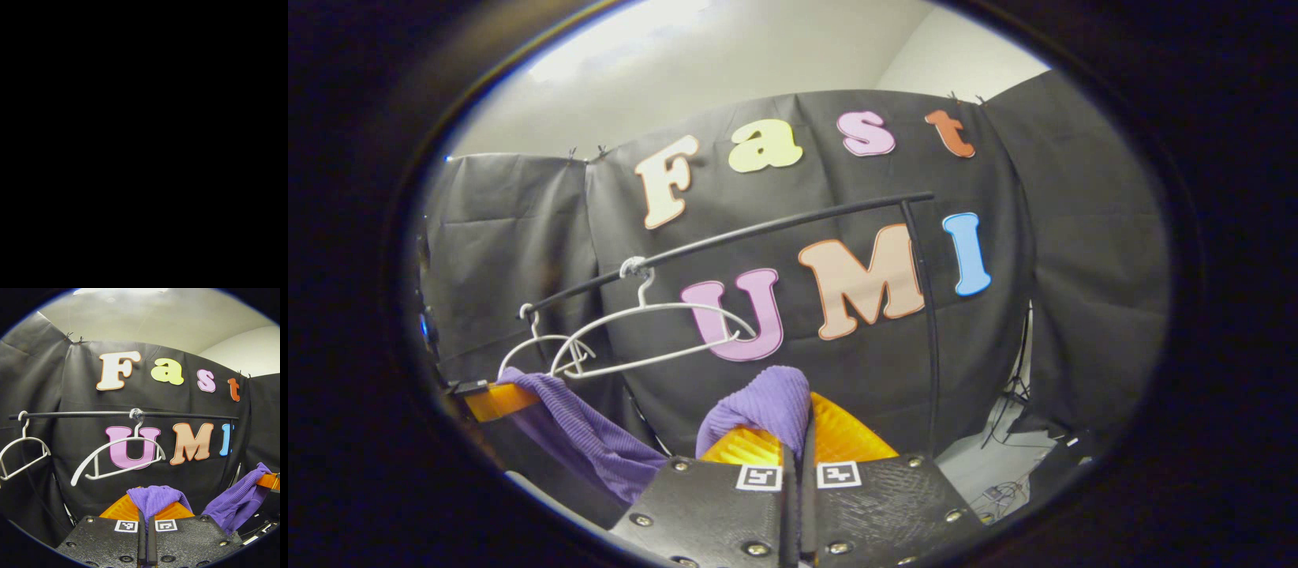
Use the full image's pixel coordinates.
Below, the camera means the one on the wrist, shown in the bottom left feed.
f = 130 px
the camera and the black rail at (124,414) more than 680 millimetres apart? No.
What distance separates the spot at pixel (66,502) from the camera? In millimetres, please. 592
How far away does the purple knit garment at (155,500) sit from the point where this was shot? In millimetres, please. 95
What's the distance from my viewpoint to the spot at pixel (237,457)? In millimetres, please. 832
From where the camera sits, does the spot at pixel (62,399) lie nearer than the spot at pixel (207,364)? Yes.
How far from the camera would you say the spot at pixel (242,466) is? In millimetres, please. 807
I want to know how far the spot at pixel (117,390) is from the camera. In millimetres, please. 671
Range to the spot at pixel (233,474)? In millimetres, please. 803
